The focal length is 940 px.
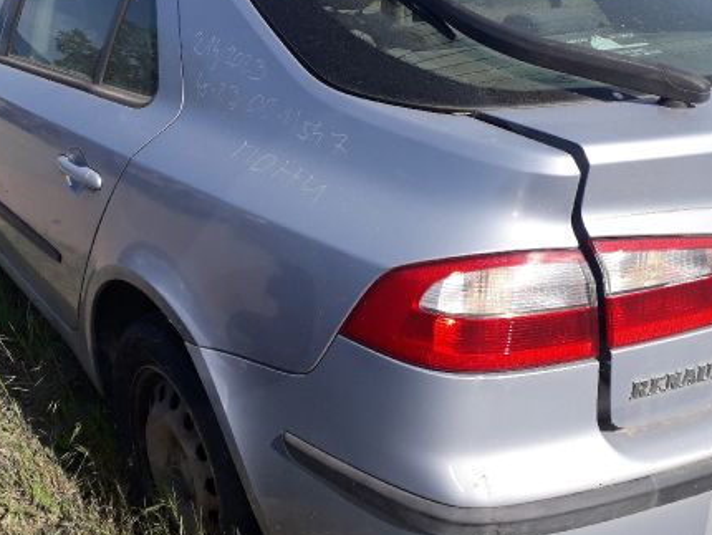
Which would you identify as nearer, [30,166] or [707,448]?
[707,448]

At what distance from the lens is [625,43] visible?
2.04m

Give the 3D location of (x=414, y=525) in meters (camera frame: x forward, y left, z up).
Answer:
(1.53, -0.09, -0.41)

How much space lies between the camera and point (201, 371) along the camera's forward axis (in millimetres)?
1864

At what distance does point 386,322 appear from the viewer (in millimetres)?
1514

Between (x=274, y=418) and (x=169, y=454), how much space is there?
0.61 meters

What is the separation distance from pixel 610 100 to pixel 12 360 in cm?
225

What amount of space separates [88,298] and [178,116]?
0.60 metres

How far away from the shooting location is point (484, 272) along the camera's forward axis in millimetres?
1478

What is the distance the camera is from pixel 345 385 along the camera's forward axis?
1.58 metres

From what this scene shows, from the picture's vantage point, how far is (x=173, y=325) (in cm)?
198

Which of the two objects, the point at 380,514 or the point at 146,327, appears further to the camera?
the point at 146,327

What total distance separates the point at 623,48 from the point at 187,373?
1143 millimetres

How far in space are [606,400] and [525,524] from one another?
237 mm

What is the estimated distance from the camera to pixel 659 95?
1.65m

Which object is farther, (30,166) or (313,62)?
(30,166)

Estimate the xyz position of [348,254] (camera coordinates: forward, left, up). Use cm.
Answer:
(156, 1, 2)

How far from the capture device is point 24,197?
2.74 m

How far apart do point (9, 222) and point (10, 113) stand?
40 centimetres

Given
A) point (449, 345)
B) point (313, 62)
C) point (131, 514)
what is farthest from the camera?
point (131, 514)

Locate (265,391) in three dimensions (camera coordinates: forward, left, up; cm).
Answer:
(173, 17, -23)

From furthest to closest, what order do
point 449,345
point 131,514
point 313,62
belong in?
point 131,514 > point 313,62 > point 449,345

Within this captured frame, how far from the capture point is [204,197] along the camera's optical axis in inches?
73.0
